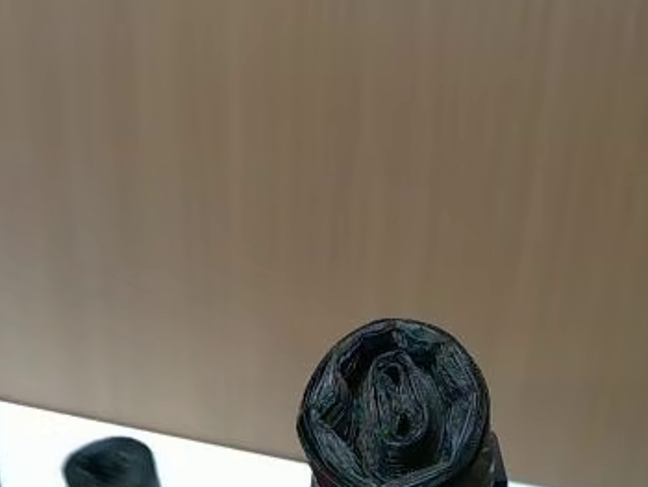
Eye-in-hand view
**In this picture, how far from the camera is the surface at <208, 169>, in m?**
0.529 metres

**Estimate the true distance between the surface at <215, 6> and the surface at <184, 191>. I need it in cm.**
13.5 centimetres

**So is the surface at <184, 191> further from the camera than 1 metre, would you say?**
no

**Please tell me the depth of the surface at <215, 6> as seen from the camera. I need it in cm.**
48.4 centimetres

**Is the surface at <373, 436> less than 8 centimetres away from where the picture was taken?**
no

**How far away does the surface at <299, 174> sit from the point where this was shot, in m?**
0.509 metres

